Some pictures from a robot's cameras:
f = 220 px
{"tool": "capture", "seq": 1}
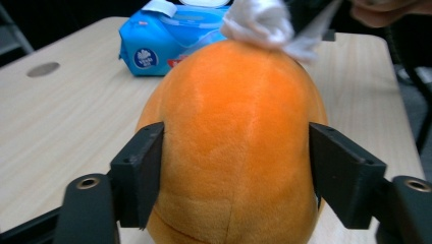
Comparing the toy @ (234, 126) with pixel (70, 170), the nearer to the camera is the toy @ (234, 126).
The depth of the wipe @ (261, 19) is 10.2 centimetres.
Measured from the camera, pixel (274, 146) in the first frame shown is 7.7 centimetres away.
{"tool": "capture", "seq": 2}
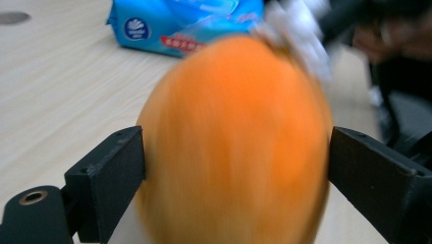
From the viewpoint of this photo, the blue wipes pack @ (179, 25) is 26.6 centimetres away.
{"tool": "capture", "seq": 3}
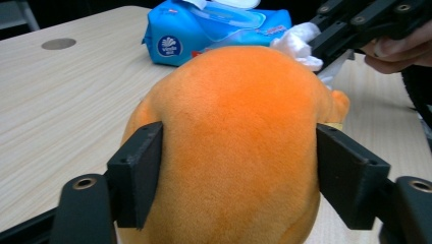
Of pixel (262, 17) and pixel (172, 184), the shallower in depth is pixel (172, 184).
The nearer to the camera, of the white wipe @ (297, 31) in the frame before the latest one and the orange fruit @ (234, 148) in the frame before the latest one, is the orange fruit.
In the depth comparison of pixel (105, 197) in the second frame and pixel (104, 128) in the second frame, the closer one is pixel (105, 197) in the second frame.
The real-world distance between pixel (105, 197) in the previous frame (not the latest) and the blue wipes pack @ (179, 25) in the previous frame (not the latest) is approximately 24.6 centimetres.
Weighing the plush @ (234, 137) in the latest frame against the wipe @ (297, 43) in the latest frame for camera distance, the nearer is the plush.
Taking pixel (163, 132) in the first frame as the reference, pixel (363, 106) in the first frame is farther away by 15.7 centimetres.
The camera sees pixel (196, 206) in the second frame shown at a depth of 7.5 centimetres.
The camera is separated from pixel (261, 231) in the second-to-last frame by 7.3 centimetres.
